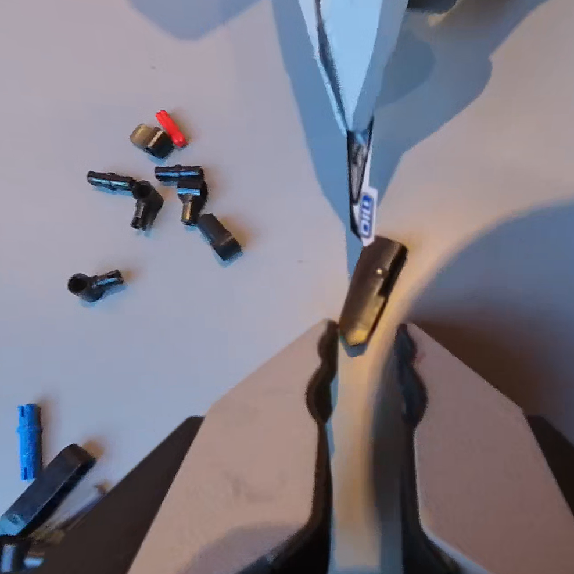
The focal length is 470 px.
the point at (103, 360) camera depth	168 mm
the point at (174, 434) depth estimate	91 mm
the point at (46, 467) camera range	150 mm
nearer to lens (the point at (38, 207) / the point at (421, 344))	the point at (421, 344)
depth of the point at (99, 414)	162 mm
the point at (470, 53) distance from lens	183 mm
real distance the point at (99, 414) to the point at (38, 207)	81 mm
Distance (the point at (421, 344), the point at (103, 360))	109 mm
